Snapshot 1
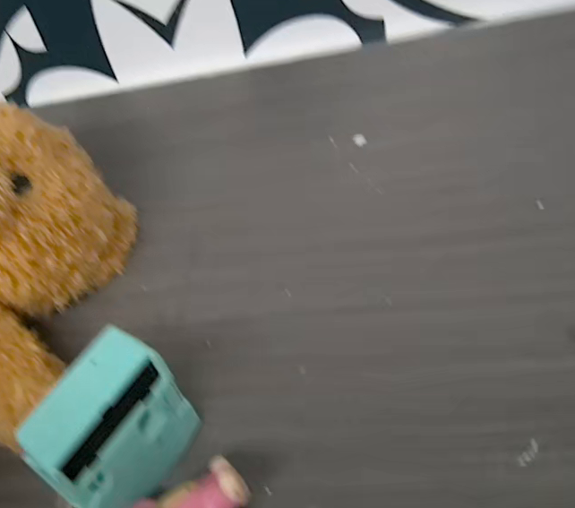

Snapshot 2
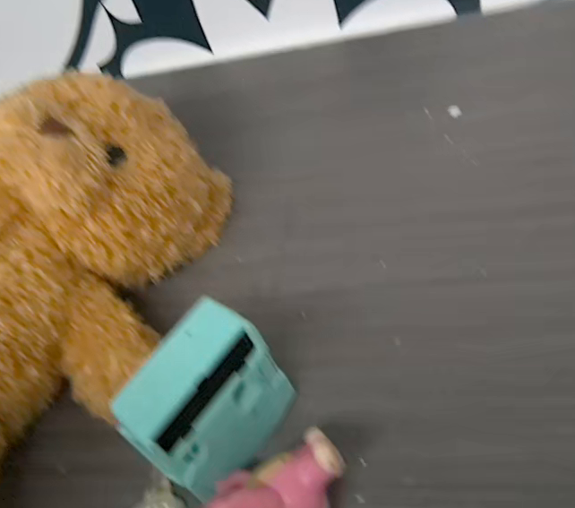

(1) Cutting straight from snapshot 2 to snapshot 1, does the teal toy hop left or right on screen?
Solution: Left.
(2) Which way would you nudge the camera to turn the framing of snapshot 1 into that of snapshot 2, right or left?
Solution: Left.
